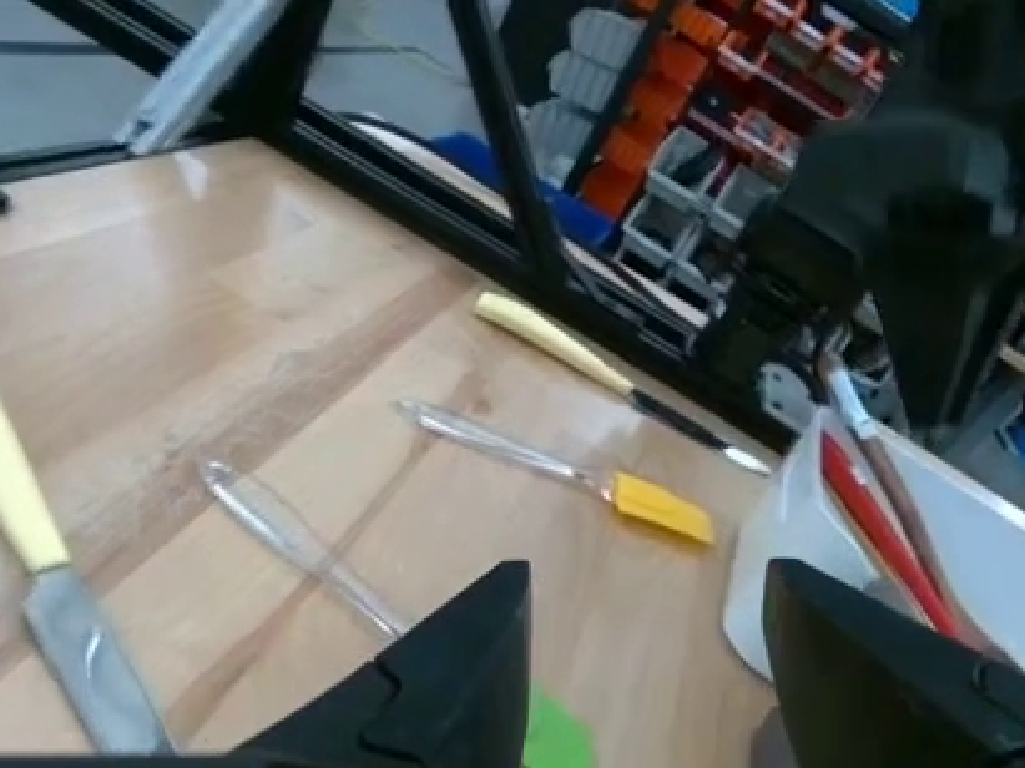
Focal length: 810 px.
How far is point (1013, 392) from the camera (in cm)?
230.2
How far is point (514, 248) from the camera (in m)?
0.56
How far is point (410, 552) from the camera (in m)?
0.31
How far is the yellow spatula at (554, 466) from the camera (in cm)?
41.8
